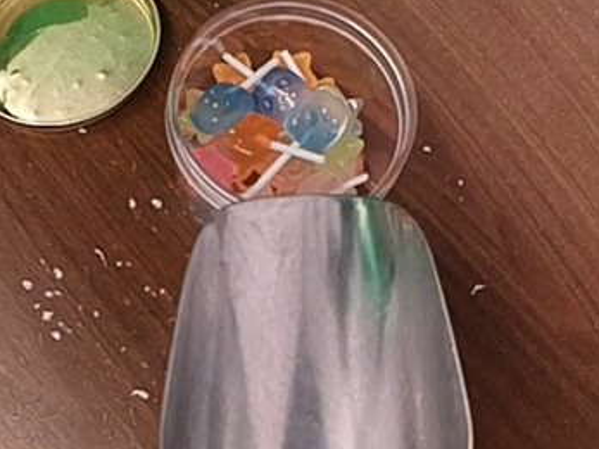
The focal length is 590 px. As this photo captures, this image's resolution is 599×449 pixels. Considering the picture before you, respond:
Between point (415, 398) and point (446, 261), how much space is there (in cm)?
15.2

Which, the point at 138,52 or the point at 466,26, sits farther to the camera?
the point at 466,26

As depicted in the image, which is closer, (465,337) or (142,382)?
(142,382)

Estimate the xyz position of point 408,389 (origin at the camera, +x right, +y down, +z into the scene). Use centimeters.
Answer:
(2.1, 3.1, 10.7)

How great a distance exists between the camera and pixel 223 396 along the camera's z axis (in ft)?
0.339

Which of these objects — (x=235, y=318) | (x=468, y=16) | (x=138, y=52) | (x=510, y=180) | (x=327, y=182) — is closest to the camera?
(x=235, y=318)

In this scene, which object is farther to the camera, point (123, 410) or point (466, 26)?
point (466, 26)

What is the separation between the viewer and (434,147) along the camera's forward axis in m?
0.264

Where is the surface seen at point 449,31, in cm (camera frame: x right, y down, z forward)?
(7.6, -10.0, 28.3)

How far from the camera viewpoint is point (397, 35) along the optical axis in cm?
27.5

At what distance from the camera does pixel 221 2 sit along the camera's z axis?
260 mm

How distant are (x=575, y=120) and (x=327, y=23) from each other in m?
0.161

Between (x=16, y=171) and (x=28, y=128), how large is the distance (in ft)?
0.064

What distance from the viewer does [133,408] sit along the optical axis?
0.687 ft

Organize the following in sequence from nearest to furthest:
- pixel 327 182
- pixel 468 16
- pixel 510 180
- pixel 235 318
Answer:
pixel 235 318 → pixel 327 182 → pixel 510 180 → pixel 468 16

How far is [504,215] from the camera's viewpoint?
0.863 feet

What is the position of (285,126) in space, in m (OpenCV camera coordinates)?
(-0.005, -0.034, 0.203)

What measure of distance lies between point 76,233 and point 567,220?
0.226 meters

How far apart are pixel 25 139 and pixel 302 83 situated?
4.64 inches

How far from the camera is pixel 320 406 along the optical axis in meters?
0.102

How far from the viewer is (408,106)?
19.7cm

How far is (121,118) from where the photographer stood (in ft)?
0.778

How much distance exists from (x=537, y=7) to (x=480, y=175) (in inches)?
4.74
